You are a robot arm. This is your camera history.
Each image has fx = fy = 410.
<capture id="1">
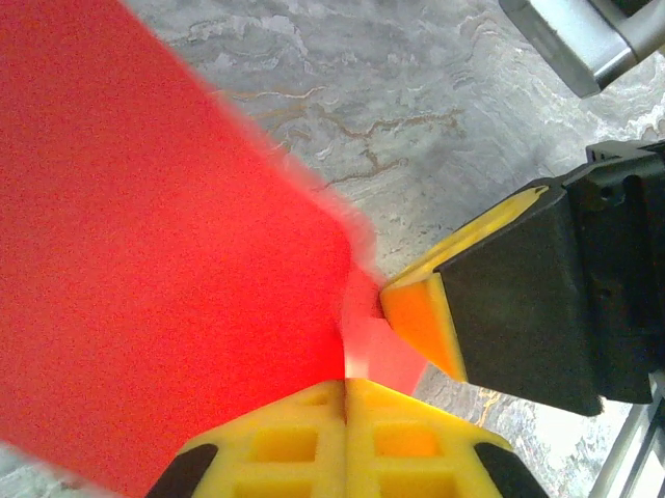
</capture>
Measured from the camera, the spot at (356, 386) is 8.4 cm away.
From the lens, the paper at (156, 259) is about 11.5 cm away.
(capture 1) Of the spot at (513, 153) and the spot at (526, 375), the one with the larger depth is the spot at (513, 153).
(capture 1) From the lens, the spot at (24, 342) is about 9.8 cm away.
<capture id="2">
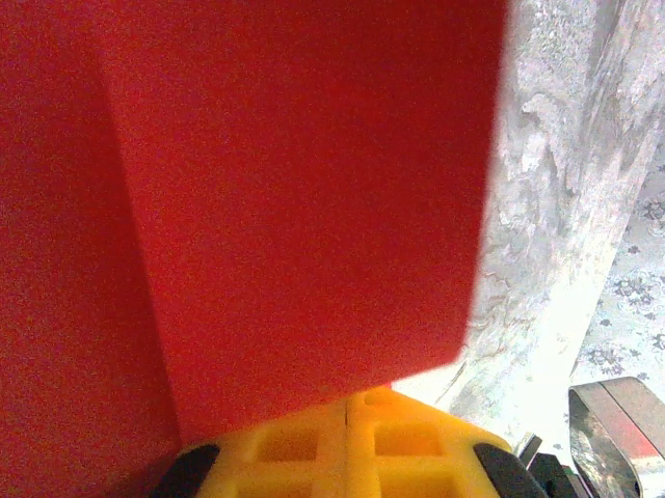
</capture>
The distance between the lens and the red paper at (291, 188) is 6.0 cm.
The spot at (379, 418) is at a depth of 7.1 cm.
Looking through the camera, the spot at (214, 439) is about 6.5 cm away.
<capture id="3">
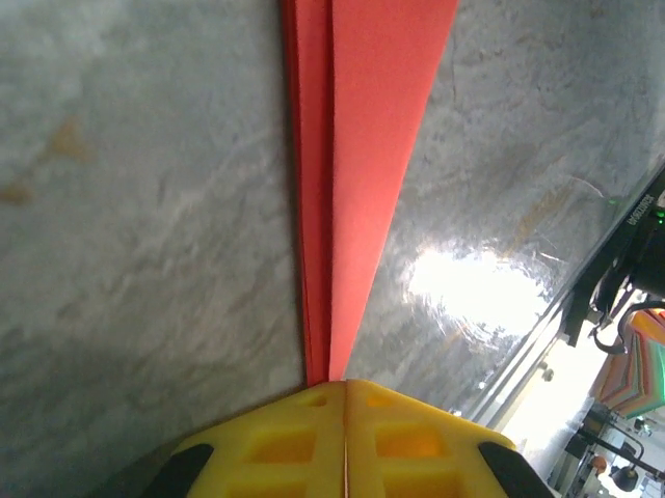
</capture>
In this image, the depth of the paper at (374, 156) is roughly 7.8 cm.
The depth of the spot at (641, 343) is 59.7 cm.
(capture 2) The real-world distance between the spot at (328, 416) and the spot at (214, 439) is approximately 2.0 cm.
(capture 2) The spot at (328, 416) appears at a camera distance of 7.2 cm.
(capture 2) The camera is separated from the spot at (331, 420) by 7.0 cm.
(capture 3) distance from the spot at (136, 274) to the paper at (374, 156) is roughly 4.7 cm
